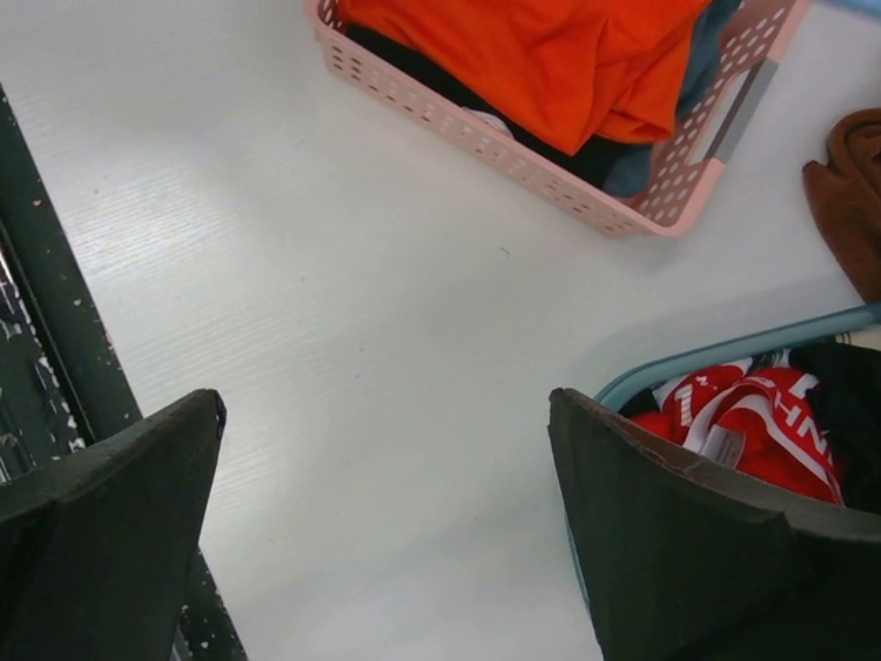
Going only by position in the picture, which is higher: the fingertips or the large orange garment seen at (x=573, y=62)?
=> the large orange garment seen at (x=573, y=62)
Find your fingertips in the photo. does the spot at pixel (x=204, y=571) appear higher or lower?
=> lower
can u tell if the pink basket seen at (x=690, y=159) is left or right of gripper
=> right
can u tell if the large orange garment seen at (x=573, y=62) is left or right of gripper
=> right
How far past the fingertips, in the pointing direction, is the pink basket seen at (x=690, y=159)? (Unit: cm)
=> 28.4 cm
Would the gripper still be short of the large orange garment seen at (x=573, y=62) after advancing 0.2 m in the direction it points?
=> yes
